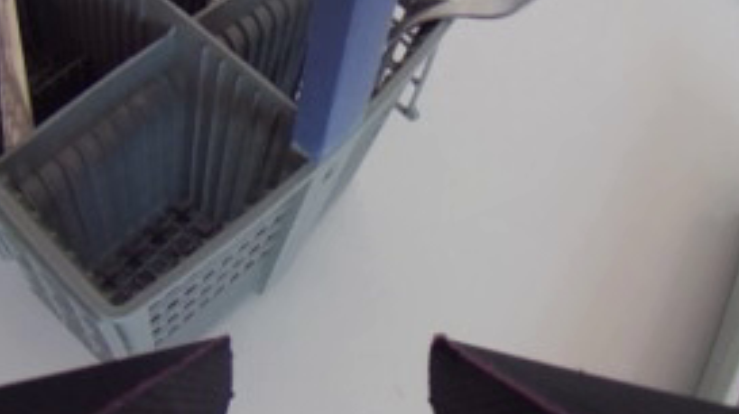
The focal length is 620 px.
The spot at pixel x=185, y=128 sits twenty centimetres from the camera.
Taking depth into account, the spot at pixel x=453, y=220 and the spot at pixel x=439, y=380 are nineteen centimetres apart.
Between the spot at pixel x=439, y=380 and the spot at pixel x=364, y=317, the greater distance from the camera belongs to the spot at pixel x=364, y=317.
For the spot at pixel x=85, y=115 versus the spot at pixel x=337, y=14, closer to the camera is the spot at pixel x=337, y=14.
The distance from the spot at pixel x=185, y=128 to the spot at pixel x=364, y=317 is twelve centimetres.
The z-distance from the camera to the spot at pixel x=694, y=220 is thirty-six centimetres.
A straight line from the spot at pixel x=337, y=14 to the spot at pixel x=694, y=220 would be thirty-three centimetres long.
